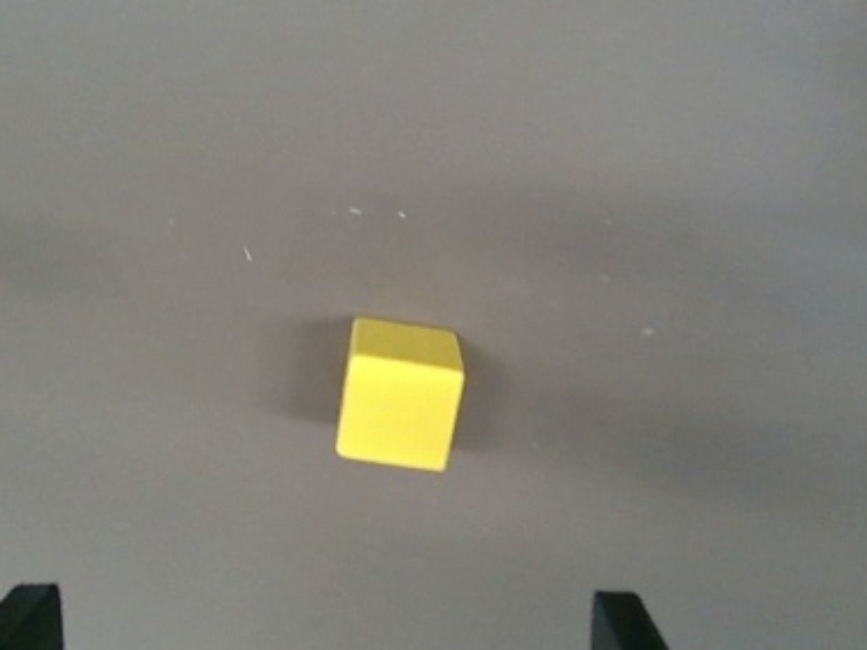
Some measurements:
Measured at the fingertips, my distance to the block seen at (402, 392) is 23 cm.
